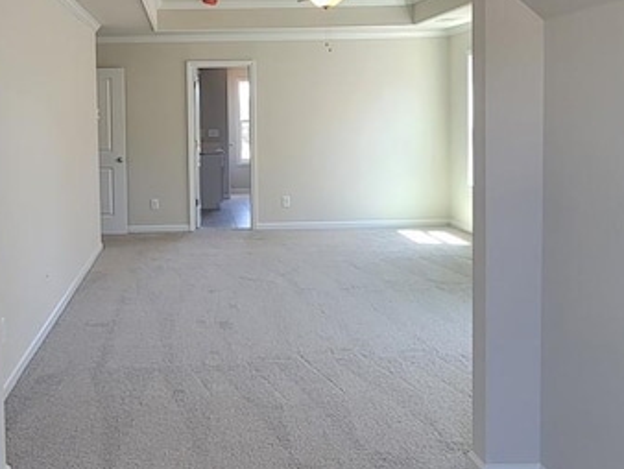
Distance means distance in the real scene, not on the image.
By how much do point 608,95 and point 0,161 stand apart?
98.6 inches

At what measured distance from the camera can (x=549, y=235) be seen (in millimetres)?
2450

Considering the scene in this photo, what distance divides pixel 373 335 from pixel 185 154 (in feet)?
12.7

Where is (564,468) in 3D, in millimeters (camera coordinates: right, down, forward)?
(862, 804, 2514)

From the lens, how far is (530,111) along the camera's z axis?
7.87 ft

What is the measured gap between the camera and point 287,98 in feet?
24.0

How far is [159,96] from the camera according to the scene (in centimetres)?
706

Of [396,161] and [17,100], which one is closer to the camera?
[17,100]

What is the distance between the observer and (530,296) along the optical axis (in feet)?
8.29

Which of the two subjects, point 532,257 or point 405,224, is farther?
point 405,224

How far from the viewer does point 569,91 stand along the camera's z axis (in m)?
2.25

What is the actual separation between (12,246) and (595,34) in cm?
272

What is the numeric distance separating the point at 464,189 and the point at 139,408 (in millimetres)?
5375

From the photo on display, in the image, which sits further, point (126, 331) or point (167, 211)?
point (167, 211)

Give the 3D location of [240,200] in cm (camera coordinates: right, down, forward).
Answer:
(-128, -62, 1110)

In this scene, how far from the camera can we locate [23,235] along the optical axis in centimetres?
330

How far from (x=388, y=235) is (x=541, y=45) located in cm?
505

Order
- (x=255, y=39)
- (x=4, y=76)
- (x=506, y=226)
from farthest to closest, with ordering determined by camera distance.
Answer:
(x=255, y=39), (x=4, y=76), (x=506, y=226)

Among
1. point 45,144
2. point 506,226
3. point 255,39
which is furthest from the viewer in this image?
point 255,39

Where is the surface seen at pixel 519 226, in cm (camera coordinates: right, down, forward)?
(75, -4, 247)

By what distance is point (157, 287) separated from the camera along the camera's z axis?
5062 millimetres

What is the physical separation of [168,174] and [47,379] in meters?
4.26

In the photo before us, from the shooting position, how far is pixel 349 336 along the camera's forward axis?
413 centimetres
